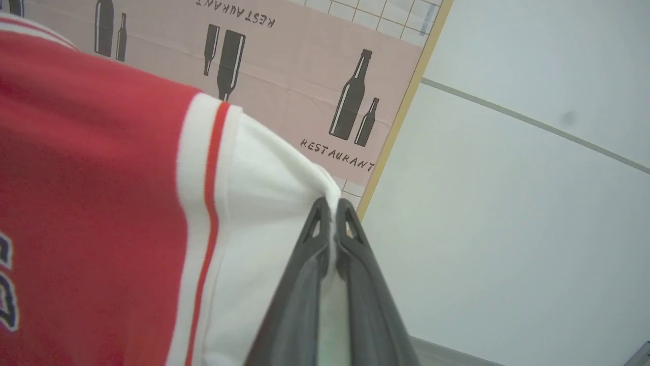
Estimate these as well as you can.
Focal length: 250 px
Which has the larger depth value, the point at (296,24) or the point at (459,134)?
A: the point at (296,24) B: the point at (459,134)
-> B
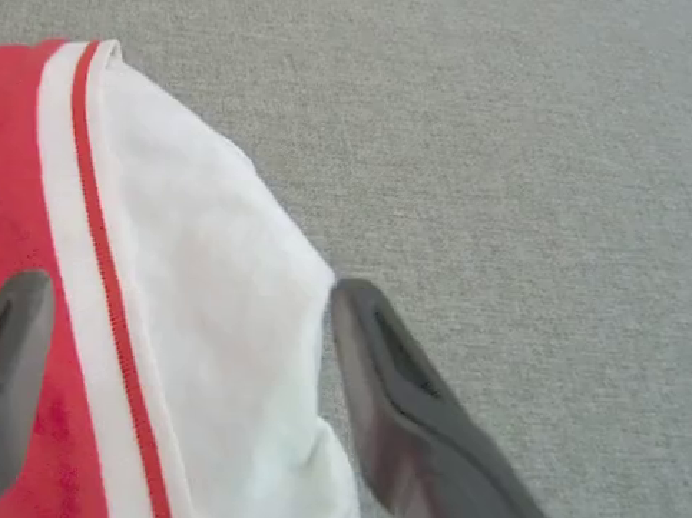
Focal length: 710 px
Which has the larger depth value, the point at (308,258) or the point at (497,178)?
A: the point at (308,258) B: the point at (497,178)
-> B
